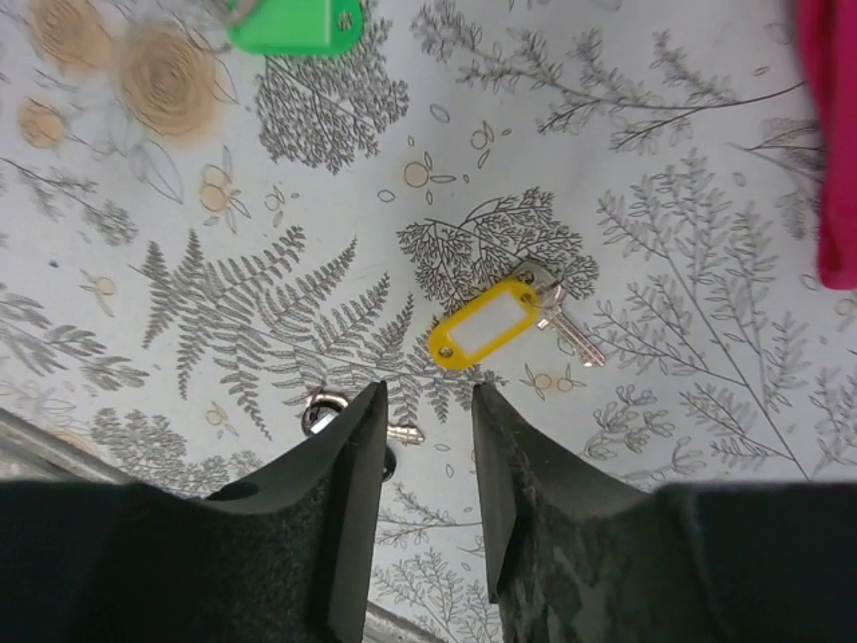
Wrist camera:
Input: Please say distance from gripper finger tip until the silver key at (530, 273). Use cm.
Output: 7 cm.
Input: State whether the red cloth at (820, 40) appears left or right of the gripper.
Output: Right.
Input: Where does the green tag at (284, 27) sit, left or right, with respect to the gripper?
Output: Left.
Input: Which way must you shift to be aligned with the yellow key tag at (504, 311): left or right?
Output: Right.
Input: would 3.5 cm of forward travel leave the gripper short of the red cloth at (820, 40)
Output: Yes.
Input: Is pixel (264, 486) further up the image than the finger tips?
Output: No.
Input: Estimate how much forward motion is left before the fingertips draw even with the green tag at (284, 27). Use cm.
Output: 11 cm.
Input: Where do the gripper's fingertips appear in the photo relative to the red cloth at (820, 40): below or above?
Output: Below.
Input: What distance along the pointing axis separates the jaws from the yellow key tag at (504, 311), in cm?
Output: 5 cm.
